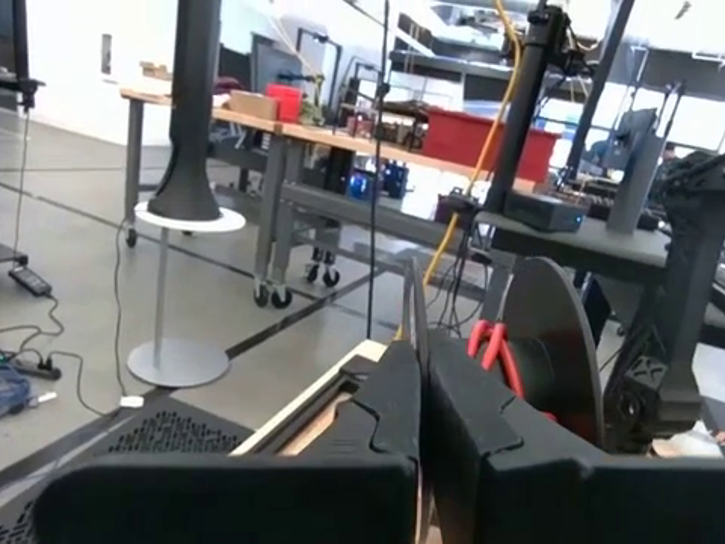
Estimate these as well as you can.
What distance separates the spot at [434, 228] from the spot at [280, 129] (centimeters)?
90.3 cm
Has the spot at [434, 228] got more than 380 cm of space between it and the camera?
Nope
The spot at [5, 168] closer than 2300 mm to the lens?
Nope
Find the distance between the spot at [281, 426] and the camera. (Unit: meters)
0.571 m
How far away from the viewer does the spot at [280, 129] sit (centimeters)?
237.7 cm
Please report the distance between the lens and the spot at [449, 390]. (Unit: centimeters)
7.7 cm
